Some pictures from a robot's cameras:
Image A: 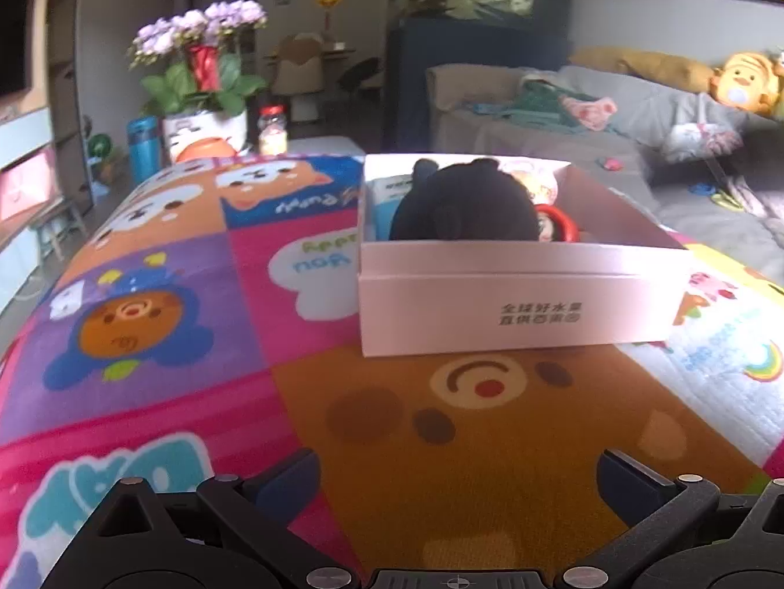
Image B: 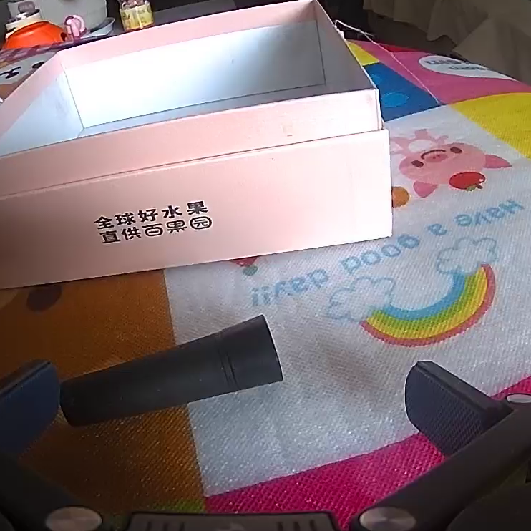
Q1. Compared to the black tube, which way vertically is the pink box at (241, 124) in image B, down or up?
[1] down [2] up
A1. [2] up

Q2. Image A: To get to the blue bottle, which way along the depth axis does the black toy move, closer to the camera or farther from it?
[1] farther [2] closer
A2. [1] farther

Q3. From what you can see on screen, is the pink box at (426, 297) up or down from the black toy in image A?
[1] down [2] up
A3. [1] down

